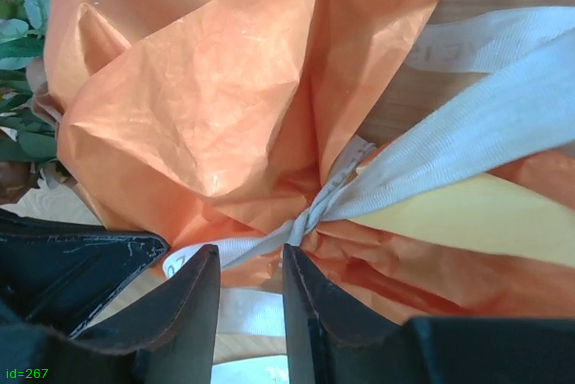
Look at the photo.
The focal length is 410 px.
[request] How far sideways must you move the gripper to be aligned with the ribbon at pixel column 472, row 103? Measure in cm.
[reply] For the ribbon at pixel column 472, row 103: 7.2 centimetres right.
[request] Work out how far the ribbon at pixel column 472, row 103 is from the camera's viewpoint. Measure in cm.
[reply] Around 12.1 centimetres.
